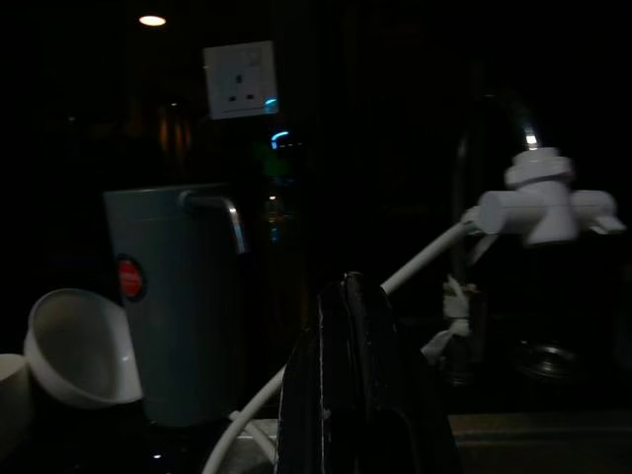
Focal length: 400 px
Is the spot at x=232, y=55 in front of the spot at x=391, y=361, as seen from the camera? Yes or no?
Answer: no
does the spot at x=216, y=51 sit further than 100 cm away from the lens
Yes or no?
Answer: no
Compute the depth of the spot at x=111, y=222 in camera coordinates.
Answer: 36.6 cm
